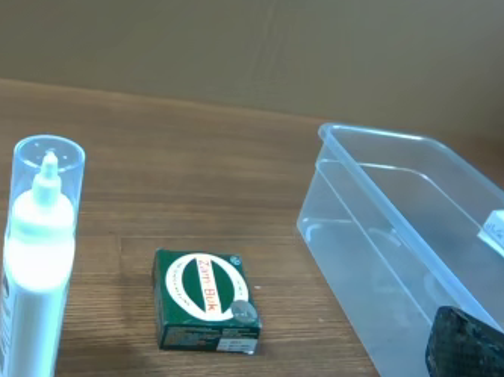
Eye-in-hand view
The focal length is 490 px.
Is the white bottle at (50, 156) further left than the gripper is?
Yep
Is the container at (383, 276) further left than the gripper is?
Nope
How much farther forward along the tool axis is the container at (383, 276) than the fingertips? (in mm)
186
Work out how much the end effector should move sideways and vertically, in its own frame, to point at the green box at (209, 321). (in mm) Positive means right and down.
(9, 150)
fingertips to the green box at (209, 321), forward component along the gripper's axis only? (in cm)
15.4
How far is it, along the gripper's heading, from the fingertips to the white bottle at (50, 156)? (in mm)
113
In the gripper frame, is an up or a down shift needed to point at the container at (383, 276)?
down
